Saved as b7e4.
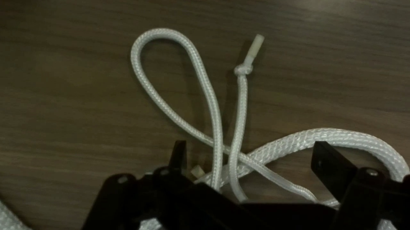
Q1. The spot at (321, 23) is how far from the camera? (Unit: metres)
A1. 0.169m

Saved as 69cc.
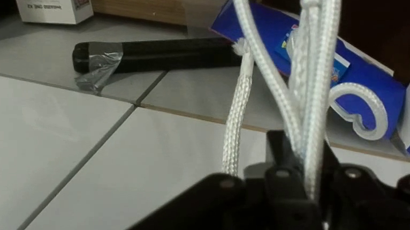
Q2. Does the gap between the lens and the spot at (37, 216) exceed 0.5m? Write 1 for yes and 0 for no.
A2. 0

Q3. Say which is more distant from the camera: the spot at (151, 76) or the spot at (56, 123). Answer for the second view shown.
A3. the spot at (151, 76)

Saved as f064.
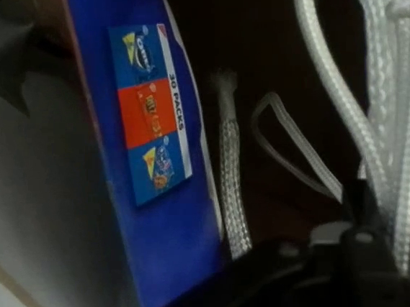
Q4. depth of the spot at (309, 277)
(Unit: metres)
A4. 0.117m

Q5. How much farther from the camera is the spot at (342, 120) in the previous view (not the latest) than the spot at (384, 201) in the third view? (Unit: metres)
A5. 0.350m

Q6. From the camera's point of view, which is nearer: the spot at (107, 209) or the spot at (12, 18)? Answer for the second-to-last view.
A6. the spot at (107, 209)

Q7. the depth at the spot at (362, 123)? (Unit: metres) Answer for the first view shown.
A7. 0.191m

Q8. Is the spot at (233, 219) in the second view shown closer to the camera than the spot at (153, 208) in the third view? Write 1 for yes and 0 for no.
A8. 1

